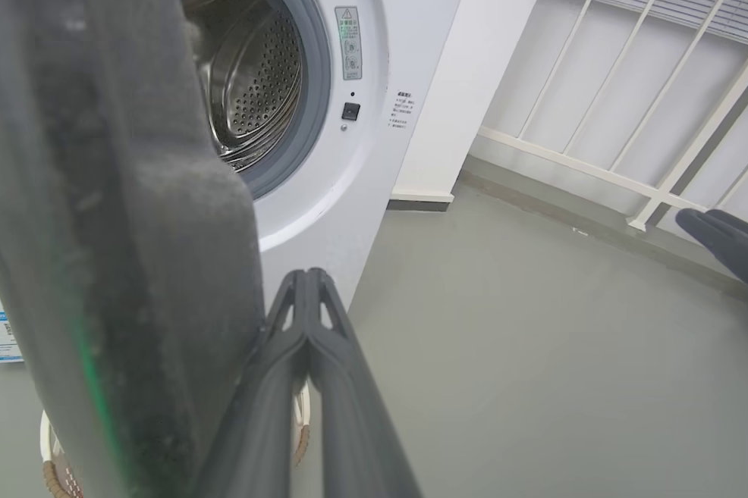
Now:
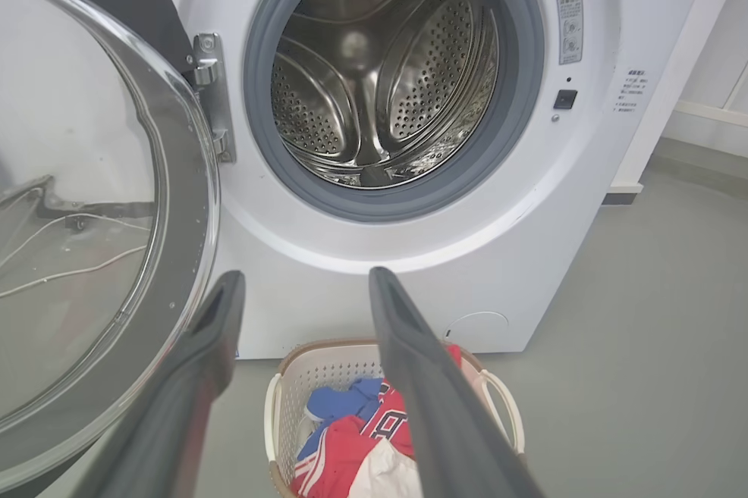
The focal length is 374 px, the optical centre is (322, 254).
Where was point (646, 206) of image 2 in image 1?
[456, 214]
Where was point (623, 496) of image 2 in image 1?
[406, 454]
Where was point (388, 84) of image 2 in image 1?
[223, 78]
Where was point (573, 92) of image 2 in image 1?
[357, 106]
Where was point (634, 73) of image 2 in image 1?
[403, 95]
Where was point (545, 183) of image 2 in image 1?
[340, 184]
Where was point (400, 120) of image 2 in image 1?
[238, 116]
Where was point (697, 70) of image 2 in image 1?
[502, 105]
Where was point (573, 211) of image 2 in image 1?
[364, 210]
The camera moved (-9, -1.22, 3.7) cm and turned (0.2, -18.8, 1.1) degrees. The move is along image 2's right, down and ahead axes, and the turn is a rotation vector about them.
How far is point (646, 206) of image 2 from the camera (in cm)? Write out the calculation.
In image 1: (456, 214)
Lens distortion: too large to triangulate
Depth by eye ≈ 117.3 cm
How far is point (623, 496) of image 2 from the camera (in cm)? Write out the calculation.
In image 1: (406, 454)
Lens distortion: too large to triangulate
Depth by eye ≈ 51.4 cm
